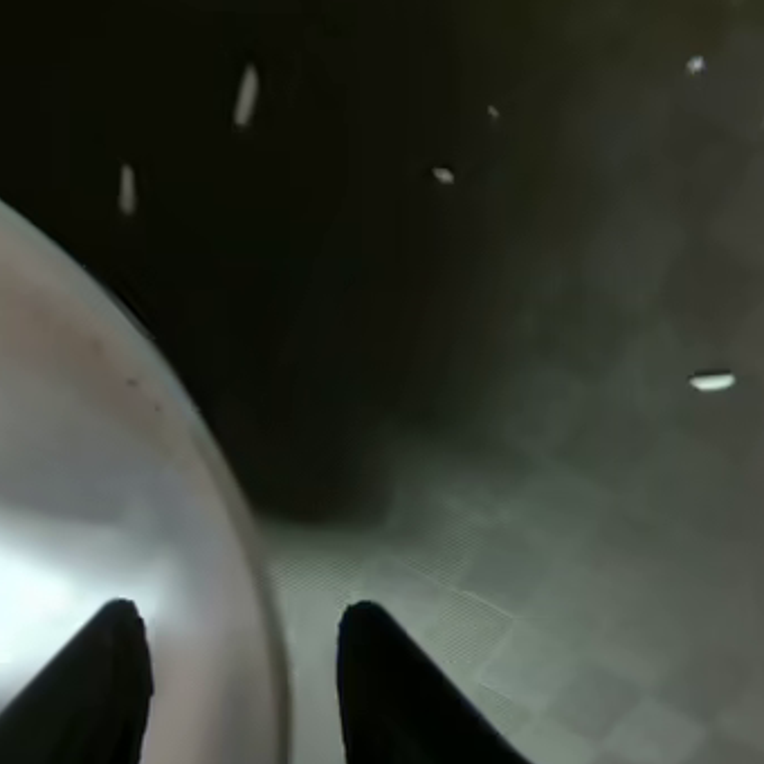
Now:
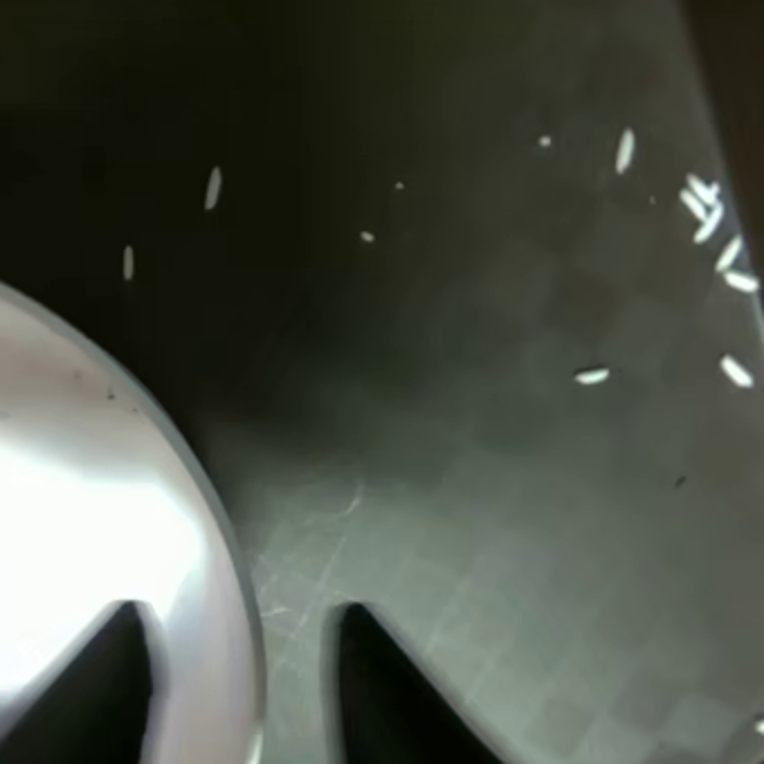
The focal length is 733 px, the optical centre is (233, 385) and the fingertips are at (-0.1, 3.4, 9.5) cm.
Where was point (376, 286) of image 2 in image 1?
[448, 244]
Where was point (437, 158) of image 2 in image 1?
[552, 76]
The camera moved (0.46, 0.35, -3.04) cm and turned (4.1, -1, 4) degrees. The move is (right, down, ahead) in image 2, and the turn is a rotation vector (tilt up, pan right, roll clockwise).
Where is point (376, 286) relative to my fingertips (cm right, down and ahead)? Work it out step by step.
In image 1: (448, 244)
Lens distortion: small
With the camera's turn undone = (448, 244) rotated by (-4.1, 1, -4) degrees = (451, 282)
Shift in x = 451 - 376 = 75 px
Pixels from centre = 451 - 233 = 218 px
Depth = (focal length * move right - pixels from centre * move ahead) / shift = (733 * 0.46 - 218 * (-3.04)) / 75 = (337.18 - (-662.72)) / 75 = 999.9 / 75 = 13.3 cm
Right of the camera = (x - centre x) * depth / focal length = (376 - 233) * 13.3 / 733 = 2.6 cm
Down from the camera = (y - centre y) * depth / focal length = (286 - 385) * 13.3 / 733 = -1.8 cm
From the fingertips = (right, down, depth) - fingertips = (2.6, -1.8, 13.3) - (-0.1, 3.4, 9.5) = (2.7, -5.2, 3.8) cm
Is that point where the fingertips would close? no
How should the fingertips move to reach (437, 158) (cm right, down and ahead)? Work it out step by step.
In image 1: (552, 76)
Lens distortion: small
With the camera's turn undone = (552, 76) rotated by (-4.1, 1, -4) degrees = (538, 113)
Shift in x = 538 - 437 = 101 px
Pixels from centre = 538 - 233 = 305 px
Depth = (focal length * move right - pixels from centre * move ahead) / shift = (733 * 0.46 - 305 * (-3.04)) / 101 = (337.18 - (-927.2)) / 101 = 1264.38 / 101 = 12.5 cm
Right of the camera = (x - centre x) * depth / focal length = (437 - 233) * 12.5 / 733 = 3.5 cm
Down from the camera = (y - centre y) * depth / focal length = (158 - 385) * 12.5 / 733 = -3.9 cm
From the fingertips = (right, down, depth) - fingertips = (3.5, -3.9, 12.5) - (-0.1, 3.4, 9.5) = (3.6, -7.3, 3.0) cm
Is that point where the fingertips would close? no
